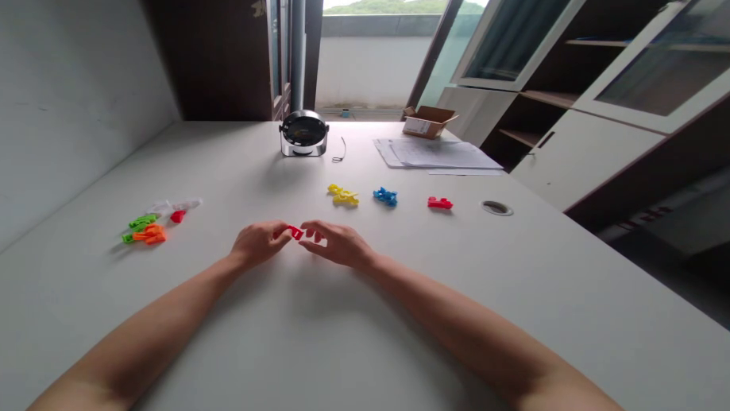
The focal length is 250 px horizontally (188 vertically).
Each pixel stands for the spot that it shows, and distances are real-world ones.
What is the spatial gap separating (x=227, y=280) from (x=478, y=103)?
7.209 ft

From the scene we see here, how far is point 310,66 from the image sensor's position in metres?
1.681

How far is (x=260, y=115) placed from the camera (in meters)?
0.983

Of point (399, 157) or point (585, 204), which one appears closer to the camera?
point (399, 157)

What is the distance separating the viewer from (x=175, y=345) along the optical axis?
28.9 centimetres

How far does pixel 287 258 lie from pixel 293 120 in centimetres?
52.4

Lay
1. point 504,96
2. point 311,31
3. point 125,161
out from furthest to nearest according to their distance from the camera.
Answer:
point 504,96 → point 311,31 → point 125,161

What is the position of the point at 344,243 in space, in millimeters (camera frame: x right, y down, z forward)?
(-36, 85, 443)

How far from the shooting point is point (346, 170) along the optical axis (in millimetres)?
758

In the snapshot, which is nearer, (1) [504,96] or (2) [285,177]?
(2) [285,177]

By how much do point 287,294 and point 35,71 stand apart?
2.654 ft

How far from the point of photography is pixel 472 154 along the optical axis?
0.958 meters

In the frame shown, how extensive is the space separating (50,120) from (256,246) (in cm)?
63.2

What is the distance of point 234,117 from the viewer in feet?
3.164

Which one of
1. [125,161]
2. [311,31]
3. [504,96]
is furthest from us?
[504,96]

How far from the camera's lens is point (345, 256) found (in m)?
0.448

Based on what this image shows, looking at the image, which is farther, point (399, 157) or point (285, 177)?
point (399, 157)

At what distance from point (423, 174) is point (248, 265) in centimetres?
59.6

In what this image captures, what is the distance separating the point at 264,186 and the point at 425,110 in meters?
0.711

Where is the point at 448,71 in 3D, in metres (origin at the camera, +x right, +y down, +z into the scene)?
(0.588, -1.293, 1.934)

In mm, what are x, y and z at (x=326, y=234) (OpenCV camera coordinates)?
(-67, 67, 441)

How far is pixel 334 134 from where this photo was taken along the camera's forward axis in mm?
984

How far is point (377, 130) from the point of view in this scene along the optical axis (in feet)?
3.441
